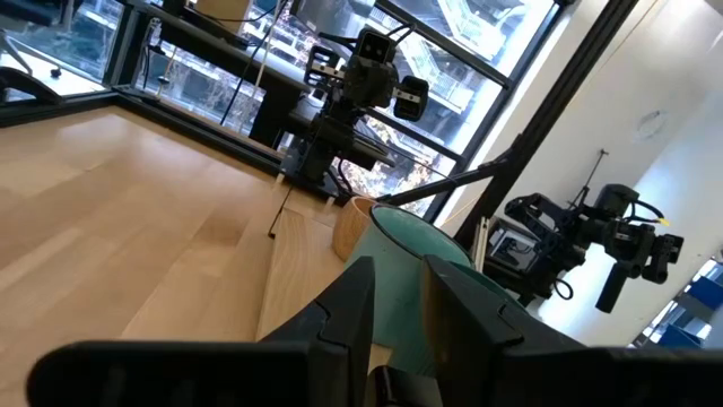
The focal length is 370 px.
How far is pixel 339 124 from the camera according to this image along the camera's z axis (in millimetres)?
688

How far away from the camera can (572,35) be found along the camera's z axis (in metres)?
3.013

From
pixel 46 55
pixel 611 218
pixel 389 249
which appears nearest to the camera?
pixel 389 249

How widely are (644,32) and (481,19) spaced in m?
1.216

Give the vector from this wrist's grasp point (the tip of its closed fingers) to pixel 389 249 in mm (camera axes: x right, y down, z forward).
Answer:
(10, 15, 194)

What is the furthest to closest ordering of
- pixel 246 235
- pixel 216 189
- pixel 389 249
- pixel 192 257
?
1. pixel 216 189
2. pixel 246 235
3. pixel 192 257
4. pixel 389 249

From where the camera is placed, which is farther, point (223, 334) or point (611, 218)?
point (611, 218)

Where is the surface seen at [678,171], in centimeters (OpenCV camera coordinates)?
(243.1, -28.1, 280.2)

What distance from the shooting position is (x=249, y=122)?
3.745ft

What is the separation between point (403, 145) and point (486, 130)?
78.3 centimetres

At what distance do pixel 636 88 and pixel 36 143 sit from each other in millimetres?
3628

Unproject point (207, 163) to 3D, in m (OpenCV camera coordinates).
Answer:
(-0.263, -0.074, 0.609)

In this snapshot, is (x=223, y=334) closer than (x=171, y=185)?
Yes

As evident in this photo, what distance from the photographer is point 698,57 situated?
9.070 feet

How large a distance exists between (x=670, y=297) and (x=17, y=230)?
3.971 meters

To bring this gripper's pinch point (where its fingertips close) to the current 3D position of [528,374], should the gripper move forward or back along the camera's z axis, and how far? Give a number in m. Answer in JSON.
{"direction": "back", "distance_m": 0.062}

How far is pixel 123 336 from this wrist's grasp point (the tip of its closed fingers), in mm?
255

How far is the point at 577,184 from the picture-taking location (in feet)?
10.348

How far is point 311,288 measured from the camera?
361 mm

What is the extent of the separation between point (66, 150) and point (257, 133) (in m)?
0.690

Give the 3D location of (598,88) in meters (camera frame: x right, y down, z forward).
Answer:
(1.864, -0.949, 2.893)

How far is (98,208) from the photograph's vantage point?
1.234 ft

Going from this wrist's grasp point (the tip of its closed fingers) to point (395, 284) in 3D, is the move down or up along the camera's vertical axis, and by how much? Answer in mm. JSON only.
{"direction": "down", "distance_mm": 45}

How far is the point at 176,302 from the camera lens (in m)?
0.319

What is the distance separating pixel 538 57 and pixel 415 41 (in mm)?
1082

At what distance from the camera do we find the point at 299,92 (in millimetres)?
1043

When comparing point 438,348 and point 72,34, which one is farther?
point 72,34
